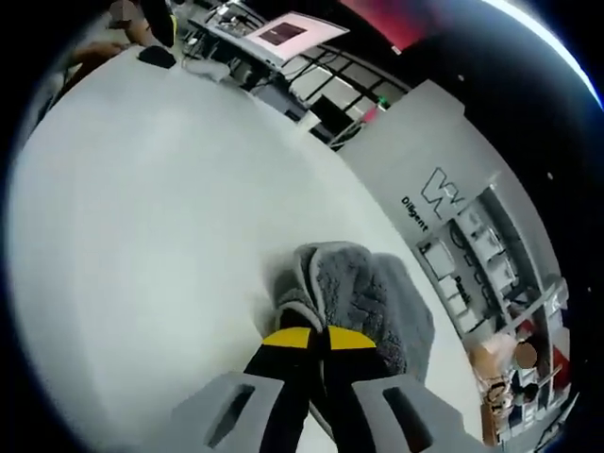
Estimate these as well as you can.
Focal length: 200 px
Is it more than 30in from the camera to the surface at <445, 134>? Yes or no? yes
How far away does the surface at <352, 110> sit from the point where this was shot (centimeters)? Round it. around 243cm
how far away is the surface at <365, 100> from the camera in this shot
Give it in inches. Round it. around 92in
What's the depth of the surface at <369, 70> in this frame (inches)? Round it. around 85in
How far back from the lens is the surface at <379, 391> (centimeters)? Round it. around 5cm
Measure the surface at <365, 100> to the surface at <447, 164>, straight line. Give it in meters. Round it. around 1.51m
